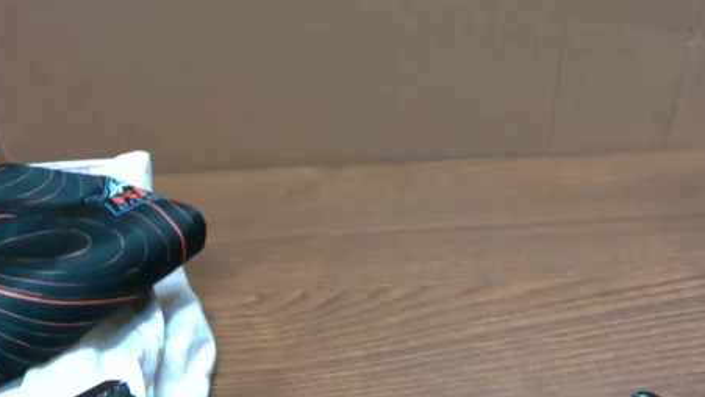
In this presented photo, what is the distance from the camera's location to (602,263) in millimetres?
406

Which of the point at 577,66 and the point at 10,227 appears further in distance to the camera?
the point at 577,66

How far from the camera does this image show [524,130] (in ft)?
1.98

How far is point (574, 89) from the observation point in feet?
1.90

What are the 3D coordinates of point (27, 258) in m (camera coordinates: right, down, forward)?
(-0.170, 0.032, 0.273)

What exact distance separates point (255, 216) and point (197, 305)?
0.580ft

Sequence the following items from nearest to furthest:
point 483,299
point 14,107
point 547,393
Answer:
point 547,393
point 483,299
point 14,107

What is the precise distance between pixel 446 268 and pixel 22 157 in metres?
0.55

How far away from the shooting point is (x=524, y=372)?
1.009 feet

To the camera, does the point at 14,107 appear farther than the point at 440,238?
Yes

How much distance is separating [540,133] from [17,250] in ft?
1.74

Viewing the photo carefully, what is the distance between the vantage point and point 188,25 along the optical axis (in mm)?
566

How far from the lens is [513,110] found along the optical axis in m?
0.59

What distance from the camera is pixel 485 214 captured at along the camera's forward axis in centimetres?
49.3

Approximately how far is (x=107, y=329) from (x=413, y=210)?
304mm

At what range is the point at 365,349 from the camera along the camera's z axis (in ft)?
1.11

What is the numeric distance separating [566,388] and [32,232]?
323 millimetres

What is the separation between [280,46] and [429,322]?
359mm

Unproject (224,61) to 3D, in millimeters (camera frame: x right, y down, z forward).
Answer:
(-141, -151, 583)

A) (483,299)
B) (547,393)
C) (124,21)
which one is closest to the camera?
(547,393)

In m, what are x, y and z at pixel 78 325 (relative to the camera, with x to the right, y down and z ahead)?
(-0.142, 0.067, 0.267)

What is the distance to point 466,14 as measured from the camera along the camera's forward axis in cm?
54.8

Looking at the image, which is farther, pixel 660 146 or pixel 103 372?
pixel 660 146
